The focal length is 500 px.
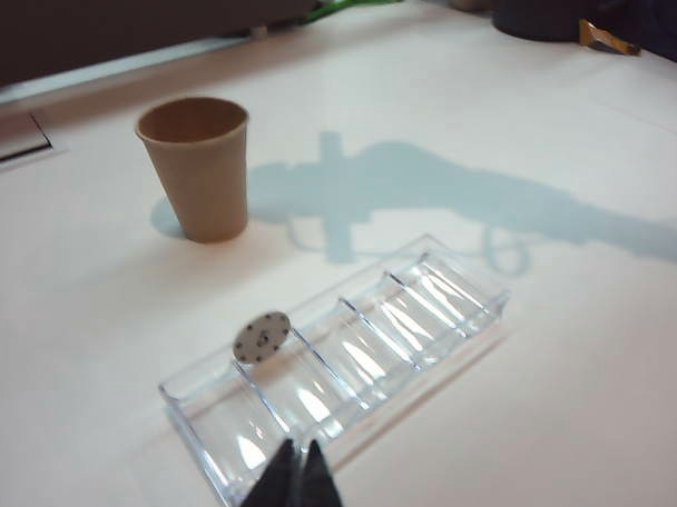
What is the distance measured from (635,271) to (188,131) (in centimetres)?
34.5

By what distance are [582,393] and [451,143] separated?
0.290 m

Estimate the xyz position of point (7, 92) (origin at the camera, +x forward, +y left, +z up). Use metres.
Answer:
(0.602, 0.387, 0.188)

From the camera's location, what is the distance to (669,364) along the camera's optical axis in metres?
0.304

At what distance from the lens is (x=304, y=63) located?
66.1 cm

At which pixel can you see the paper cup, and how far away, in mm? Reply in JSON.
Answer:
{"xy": [196, 169], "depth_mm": 339}

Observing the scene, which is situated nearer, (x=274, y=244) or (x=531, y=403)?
(x=531, y=403)

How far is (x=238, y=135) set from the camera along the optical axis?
0.340 m

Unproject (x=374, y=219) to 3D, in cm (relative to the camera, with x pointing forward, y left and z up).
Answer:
(41.4, -3.0, 2.8)

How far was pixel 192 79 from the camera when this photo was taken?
627mm

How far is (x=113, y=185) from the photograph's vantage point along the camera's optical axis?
456mm

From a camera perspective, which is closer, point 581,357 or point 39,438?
point 39,438

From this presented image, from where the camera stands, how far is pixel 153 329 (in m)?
0.330

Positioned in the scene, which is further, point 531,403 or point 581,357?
point 581,357

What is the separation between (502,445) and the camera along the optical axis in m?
0.267

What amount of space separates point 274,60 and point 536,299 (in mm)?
484

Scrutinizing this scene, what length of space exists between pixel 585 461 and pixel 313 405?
14.6 centimetres

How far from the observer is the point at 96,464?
26.3cm
